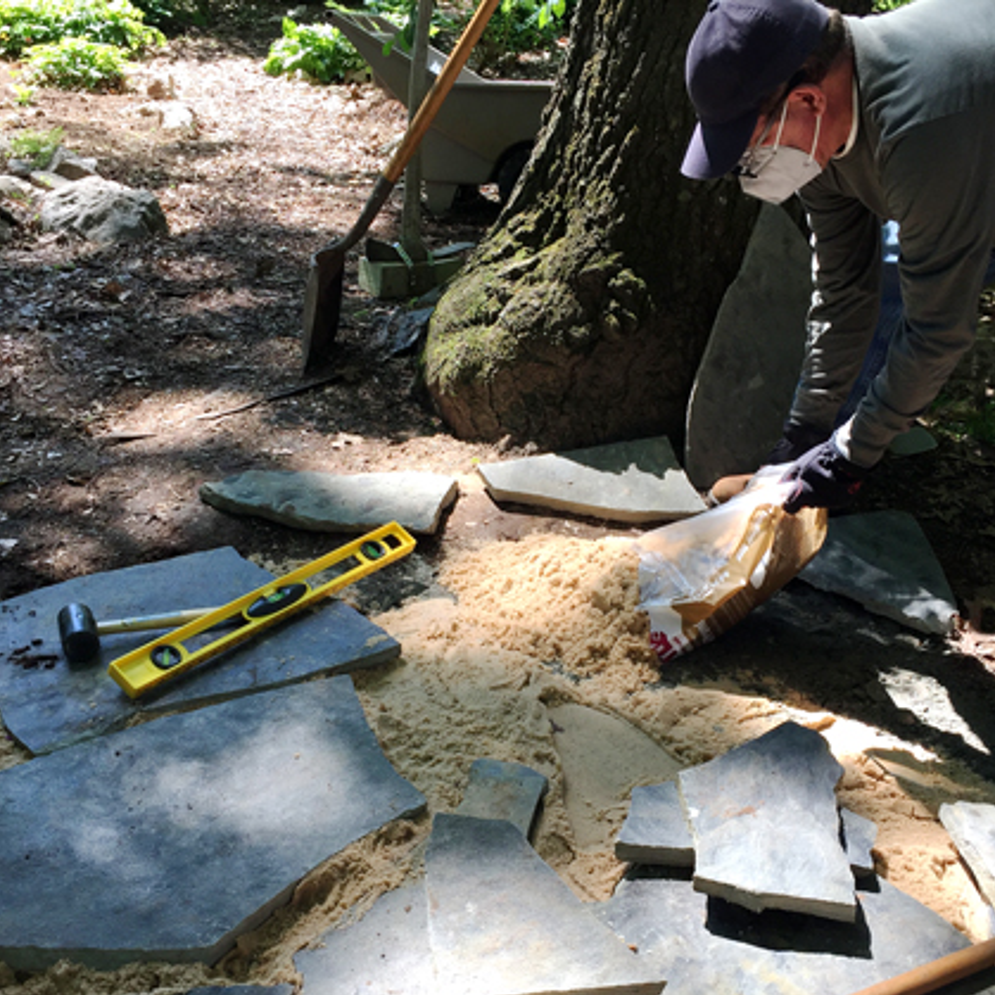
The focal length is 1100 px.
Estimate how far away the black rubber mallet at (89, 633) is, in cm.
257.0
